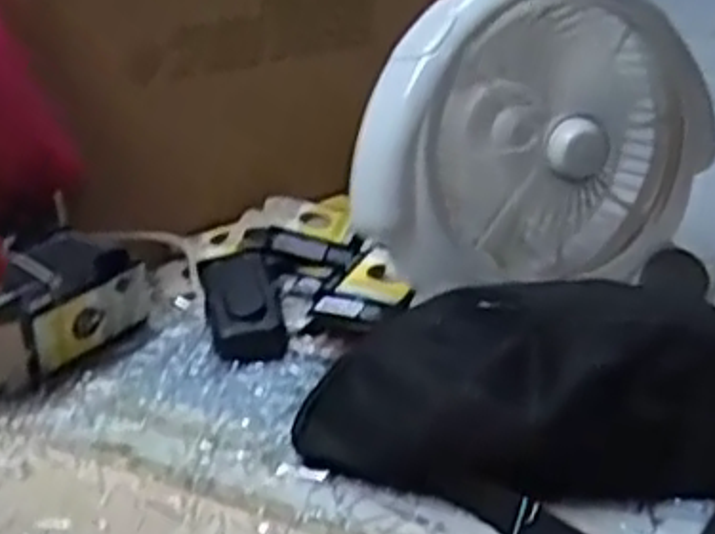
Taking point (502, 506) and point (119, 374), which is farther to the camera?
point (119, 374)

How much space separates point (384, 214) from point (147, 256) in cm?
23.8

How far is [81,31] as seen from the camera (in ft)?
2.480

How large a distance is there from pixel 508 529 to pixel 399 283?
215 mm

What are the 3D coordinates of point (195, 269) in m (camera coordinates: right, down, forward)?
(-0.120, 0.002, 0.801)

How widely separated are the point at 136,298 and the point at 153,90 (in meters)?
0.176

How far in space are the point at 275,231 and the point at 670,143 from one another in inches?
11.56

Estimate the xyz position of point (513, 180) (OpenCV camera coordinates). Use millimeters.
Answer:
(105, -59, 727)

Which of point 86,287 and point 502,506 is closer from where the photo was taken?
point 502,506

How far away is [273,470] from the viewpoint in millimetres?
596

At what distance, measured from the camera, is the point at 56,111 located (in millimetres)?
778

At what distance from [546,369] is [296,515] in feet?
0.488

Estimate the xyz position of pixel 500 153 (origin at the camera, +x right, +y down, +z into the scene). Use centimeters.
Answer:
(9.5, -7.5, 71.5)

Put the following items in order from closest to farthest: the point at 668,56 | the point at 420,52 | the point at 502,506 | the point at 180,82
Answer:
1. the point at 502,506
2. the point at 420,52
3. the point at 668,56
4. the point at 180,82

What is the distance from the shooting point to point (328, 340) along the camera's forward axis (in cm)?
70.3

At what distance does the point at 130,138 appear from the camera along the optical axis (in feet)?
2.728

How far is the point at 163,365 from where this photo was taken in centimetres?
70.9

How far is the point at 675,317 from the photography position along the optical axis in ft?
1.736

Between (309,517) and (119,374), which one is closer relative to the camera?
(309,517)

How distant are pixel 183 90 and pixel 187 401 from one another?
0.864 feet

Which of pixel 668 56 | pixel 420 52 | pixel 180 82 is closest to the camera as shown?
pixel 420 52

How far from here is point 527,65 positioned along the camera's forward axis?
0.743 metres

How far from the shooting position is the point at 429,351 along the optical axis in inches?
23.41
